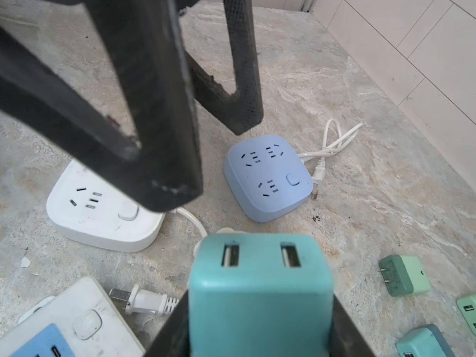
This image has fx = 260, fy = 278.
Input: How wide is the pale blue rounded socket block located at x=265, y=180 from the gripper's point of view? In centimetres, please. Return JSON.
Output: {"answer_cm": 10.0}
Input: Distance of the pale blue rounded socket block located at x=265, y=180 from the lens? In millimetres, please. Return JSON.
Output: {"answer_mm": 312}
